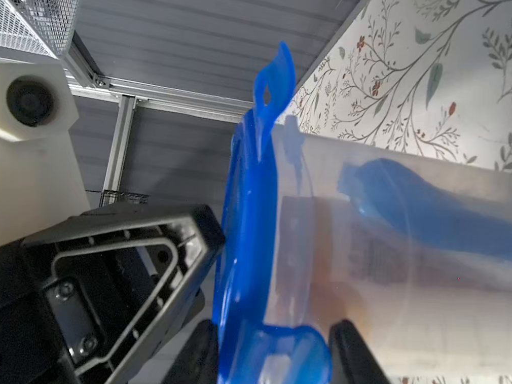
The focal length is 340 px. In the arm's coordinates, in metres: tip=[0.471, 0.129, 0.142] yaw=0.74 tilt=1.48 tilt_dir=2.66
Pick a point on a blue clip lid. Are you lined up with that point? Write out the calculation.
Blue clip lid: pixel (275, 359)
Where the gripper would land, going straight down: (379, 348)
Gap right in the image ≈ 0.003 m
Gap up in the image ≈ -0.006 m
Image right, in the arm's axes = (cos(yaw), sin(yaw)) = (cos(0.74), sin(0.74)) = (0.738, 0.674)
Image up, in the arm's axes = (-sin(yaw), cos(yaw)) = (-0.674, 0.738)
Move = gap right · image right + gap up · image up = 0.003 · (0.738, 0.674) + (-0.006) · (-0.674, 0.738) = (0.006, -0.002) m
Goal = tip + move = (0.471, 0.129) + (0.006, -0.002) = (0.477, 0.127) m
Length of the move = √(0.006² + (-0.002)²) = 0.006 m
Lined up (within 0.02 m)? 0.006 < 0.02, so yes
